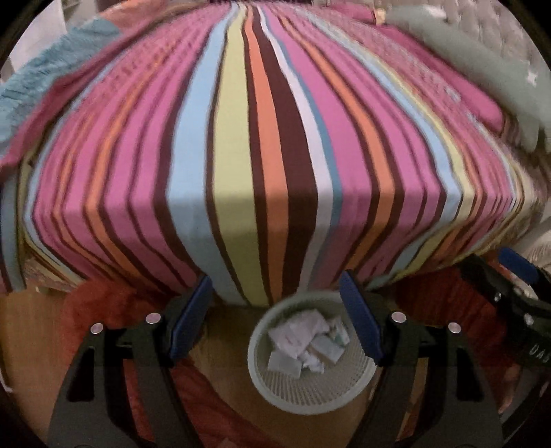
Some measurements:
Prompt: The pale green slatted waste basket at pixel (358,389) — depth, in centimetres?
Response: roughly 28.6cm

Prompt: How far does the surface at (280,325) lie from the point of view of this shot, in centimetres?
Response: roughly 44.2cm

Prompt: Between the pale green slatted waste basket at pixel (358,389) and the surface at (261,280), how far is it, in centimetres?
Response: roughly 29.6cm

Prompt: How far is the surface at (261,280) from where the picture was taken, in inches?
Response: roughly 10.3in

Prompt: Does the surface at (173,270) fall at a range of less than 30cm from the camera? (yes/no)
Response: yes

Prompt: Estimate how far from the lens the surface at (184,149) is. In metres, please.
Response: roughly 0.163m

